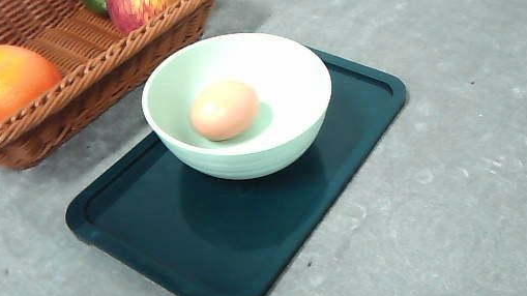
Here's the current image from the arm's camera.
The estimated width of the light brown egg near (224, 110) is 6 cm.
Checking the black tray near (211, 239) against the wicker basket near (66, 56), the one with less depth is the black tray.
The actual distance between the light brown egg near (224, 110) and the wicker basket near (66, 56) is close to 21 cm.
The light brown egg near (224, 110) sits 35 cm from the camera.
